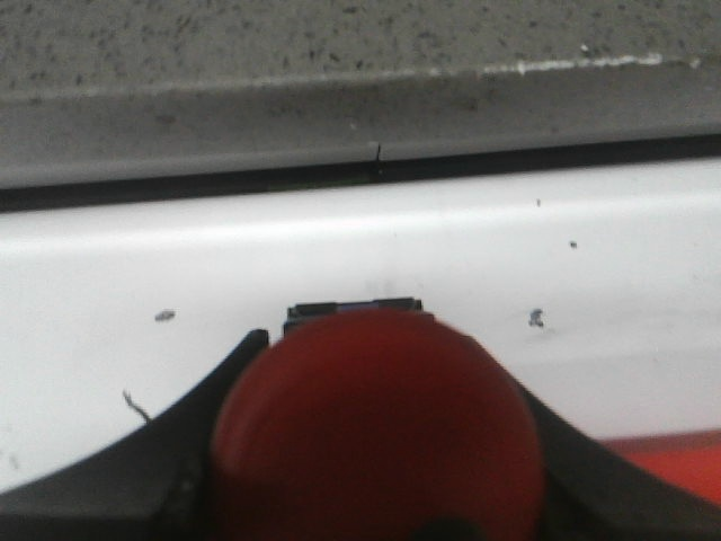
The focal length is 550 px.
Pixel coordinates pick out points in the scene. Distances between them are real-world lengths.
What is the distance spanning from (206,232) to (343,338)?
0.530 feet

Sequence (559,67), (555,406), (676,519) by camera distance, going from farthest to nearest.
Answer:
(555,406) > (559,67) > (676,519)

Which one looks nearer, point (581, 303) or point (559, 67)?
point (559, 67)

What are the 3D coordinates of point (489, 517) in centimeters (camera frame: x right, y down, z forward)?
(1.6, 3.4, 6.9)

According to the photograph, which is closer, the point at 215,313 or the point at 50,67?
the point at 50,67

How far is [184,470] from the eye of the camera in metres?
0.070

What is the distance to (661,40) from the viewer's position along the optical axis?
0.143m

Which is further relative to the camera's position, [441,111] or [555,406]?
[555,406]

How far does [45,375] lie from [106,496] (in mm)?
174

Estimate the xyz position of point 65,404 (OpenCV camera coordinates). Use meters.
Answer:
(-0.110, 0.059, 0.208)

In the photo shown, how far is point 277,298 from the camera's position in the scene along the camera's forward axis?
8.65 inches

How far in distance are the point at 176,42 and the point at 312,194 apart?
100mm

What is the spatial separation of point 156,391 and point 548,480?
0.564ft

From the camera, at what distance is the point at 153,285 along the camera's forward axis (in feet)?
0.721

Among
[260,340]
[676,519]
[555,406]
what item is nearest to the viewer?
[676,519]

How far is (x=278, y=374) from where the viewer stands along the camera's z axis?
76mm

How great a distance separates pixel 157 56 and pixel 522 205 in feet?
0.503

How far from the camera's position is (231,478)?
72 mm

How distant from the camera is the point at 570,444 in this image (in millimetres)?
81

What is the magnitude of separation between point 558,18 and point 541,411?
10.3 centimetres

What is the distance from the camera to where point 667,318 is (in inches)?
8.56

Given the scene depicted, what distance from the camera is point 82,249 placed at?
0.223 metres

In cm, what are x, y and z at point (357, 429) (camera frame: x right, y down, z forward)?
(0.0, 2.4, 7.1)
